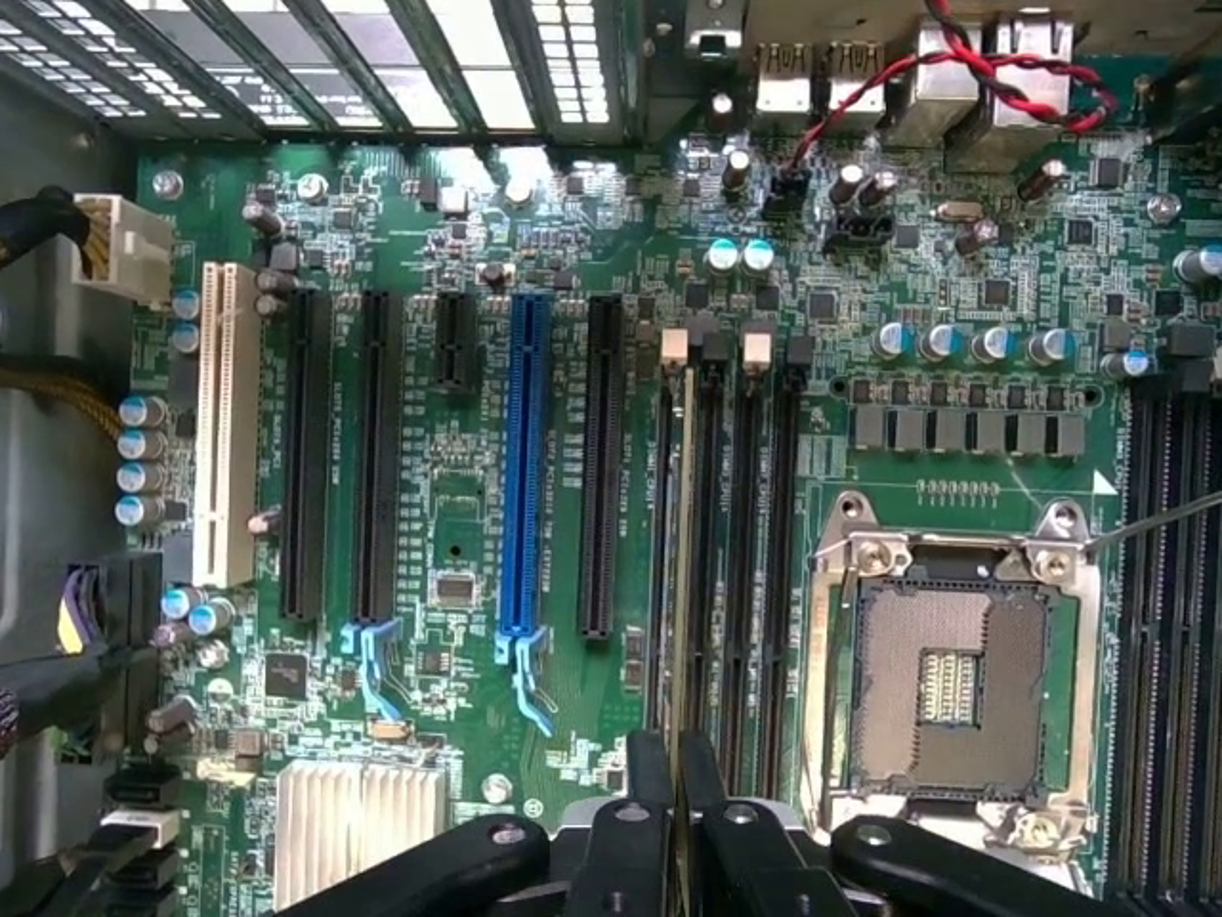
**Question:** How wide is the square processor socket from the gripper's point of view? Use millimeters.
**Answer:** ~50 mm.

